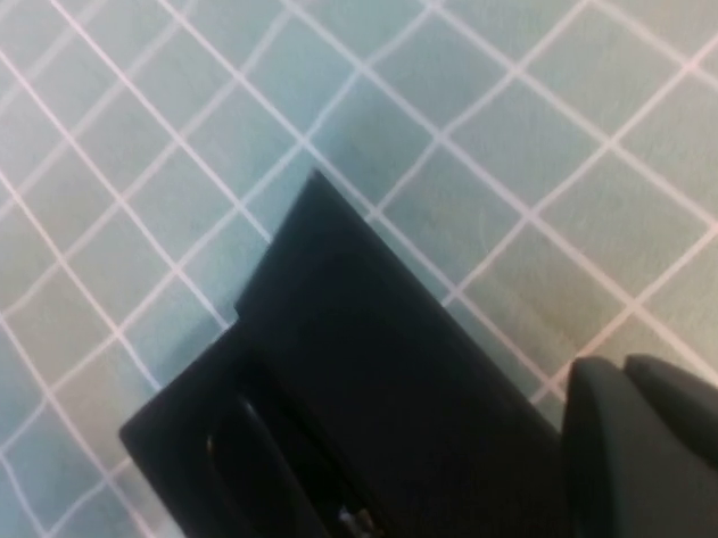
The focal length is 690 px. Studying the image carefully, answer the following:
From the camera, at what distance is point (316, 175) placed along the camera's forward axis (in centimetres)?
28.5

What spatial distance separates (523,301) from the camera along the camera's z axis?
253 millimetres

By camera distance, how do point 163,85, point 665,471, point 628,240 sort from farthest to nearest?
point 163,85 → point 628,240 → point 665,471

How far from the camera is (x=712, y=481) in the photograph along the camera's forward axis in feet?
0.212

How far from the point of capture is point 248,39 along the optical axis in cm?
31.1

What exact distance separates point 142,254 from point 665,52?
223 millimetres

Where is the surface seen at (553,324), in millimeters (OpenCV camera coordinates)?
(70, 20, 248)

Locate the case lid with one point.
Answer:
(372, 373)

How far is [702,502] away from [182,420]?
0.232 metres

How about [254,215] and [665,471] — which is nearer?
[665,471]

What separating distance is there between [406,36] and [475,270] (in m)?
0.103

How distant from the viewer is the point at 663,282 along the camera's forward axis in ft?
0.788

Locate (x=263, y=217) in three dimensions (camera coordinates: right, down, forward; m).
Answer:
(-0.040, -0.021, 0.289)

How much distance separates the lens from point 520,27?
27.3 cm

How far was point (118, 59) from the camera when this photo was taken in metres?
0.331

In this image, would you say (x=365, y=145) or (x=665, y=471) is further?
(x=365, y=145)

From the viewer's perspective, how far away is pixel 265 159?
0.296 m

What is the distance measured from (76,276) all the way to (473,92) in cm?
19.0
